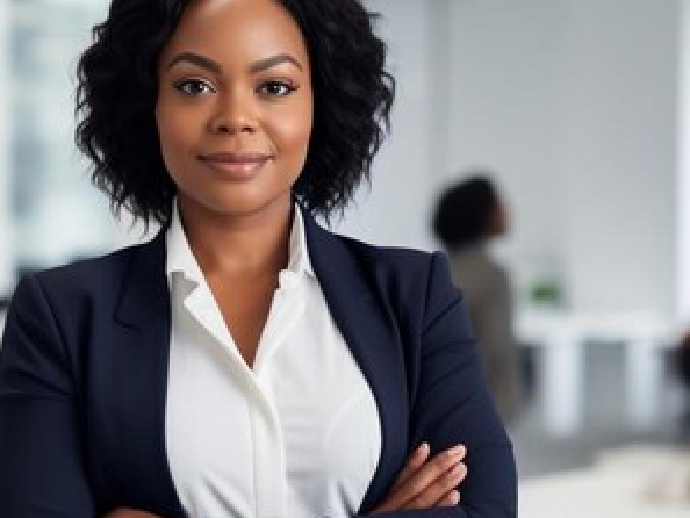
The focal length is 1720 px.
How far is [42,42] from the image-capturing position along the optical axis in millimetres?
14402

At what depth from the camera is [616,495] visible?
17.0 feet

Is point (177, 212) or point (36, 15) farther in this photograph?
point (36, 15)

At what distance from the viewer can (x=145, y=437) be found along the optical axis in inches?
63.6

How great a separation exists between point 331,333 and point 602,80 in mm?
12569

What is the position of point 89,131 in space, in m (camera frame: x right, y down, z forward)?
(-0.26, -0.13, 1.76)

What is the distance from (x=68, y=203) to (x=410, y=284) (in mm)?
13061

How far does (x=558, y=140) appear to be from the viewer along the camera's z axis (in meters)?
15.2

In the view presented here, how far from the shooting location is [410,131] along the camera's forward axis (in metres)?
15.1

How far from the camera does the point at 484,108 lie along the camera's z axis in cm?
1560

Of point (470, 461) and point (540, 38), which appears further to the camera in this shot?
point (540, 38)

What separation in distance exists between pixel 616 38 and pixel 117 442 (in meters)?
12.8

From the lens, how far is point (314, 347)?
1.69 metres

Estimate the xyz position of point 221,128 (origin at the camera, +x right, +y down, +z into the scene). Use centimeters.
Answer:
(-12, -12, 161)

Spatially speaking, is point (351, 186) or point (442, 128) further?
point (442, 128)

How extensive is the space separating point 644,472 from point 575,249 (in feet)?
28.7

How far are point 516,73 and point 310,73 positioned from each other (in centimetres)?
1394

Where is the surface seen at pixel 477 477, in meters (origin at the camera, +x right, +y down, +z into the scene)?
(0.14, 0.23, 1.78)

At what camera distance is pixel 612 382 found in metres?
14.7

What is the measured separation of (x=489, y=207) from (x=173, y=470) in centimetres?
495

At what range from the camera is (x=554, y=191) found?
15.2 meters
